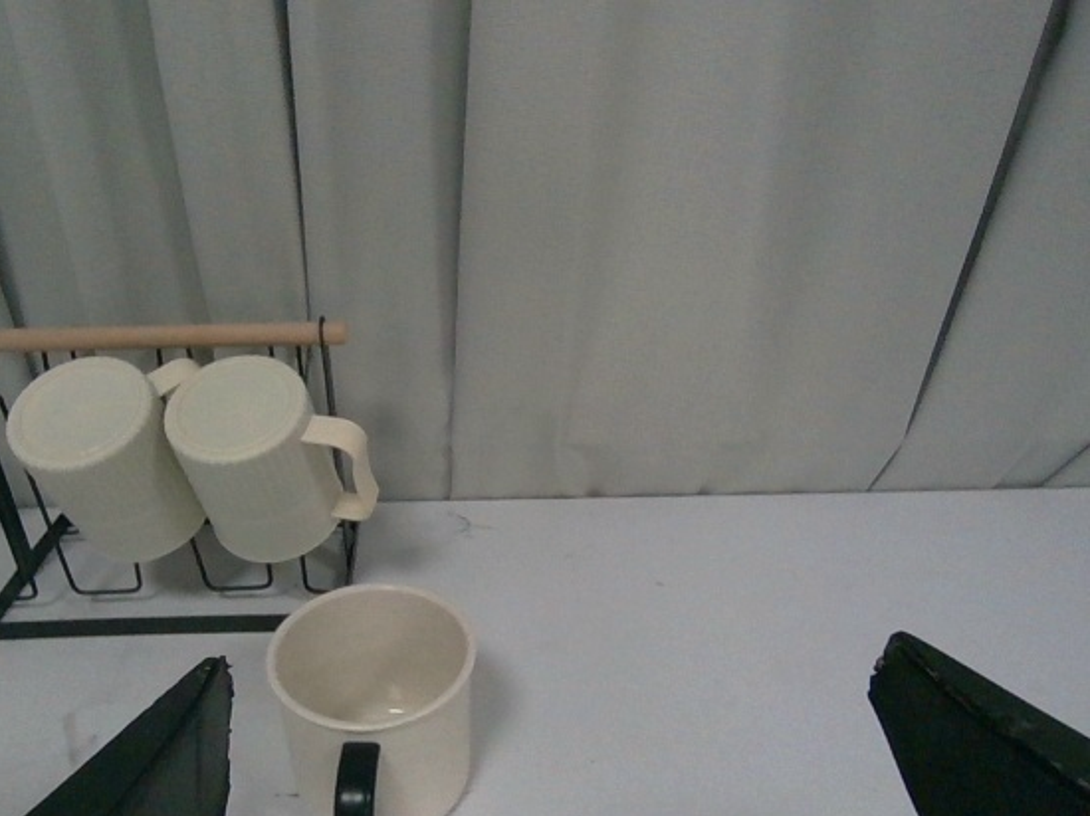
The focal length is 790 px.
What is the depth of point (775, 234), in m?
0.491
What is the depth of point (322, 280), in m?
0.497
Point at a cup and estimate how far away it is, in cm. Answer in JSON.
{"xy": [369, 664], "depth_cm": 42.3}
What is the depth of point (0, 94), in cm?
44.5
